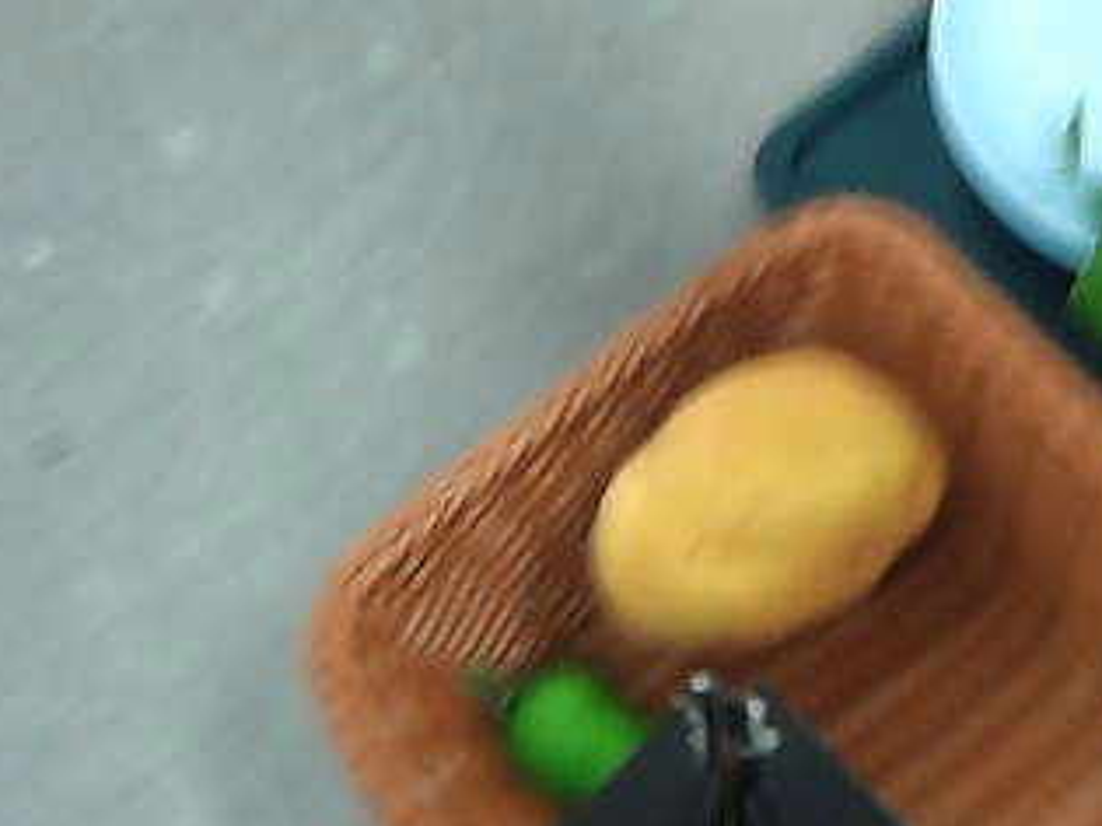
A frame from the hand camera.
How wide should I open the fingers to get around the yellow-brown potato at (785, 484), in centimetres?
I'd say 8.9cm.
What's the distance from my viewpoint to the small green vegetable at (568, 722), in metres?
Around 0.406m.
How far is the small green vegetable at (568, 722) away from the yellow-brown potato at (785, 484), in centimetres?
I'd say 8.5cm.
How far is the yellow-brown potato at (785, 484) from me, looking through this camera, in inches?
Somewhere near 15.2in.
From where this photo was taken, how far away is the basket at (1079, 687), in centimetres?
Estimated at 40.7cm.
